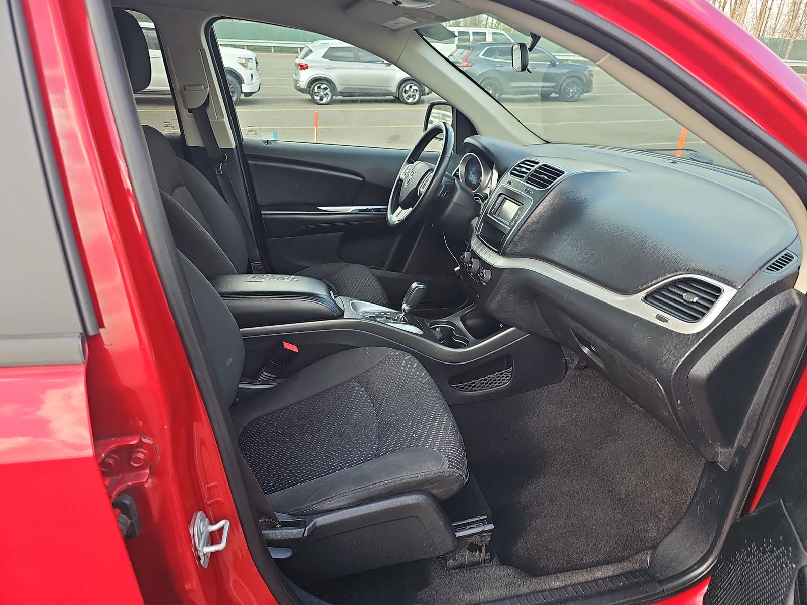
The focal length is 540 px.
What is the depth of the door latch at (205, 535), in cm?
70.9
